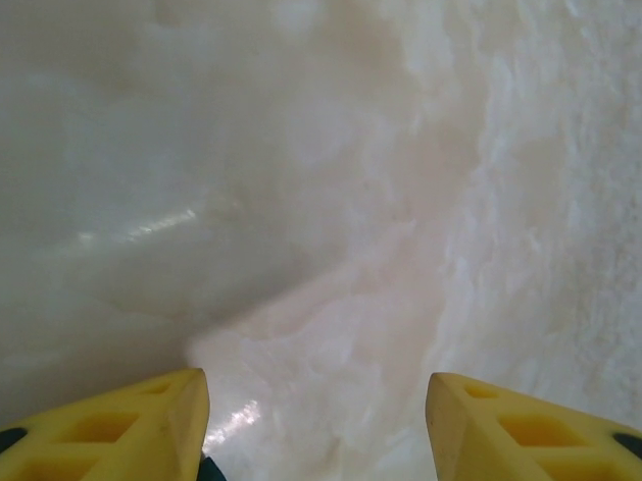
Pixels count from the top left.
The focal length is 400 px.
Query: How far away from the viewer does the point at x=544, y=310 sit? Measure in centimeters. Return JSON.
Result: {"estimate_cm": 21.8}
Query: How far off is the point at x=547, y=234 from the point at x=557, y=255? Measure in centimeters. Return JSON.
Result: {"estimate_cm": 1.9}
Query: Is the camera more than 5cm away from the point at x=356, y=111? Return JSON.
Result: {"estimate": true}
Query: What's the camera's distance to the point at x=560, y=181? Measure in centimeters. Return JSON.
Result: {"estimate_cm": 21.6}
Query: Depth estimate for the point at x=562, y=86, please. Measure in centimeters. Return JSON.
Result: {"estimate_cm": 20.7}
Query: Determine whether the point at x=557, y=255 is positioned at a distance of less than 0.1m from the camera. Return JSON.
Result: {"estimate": false}
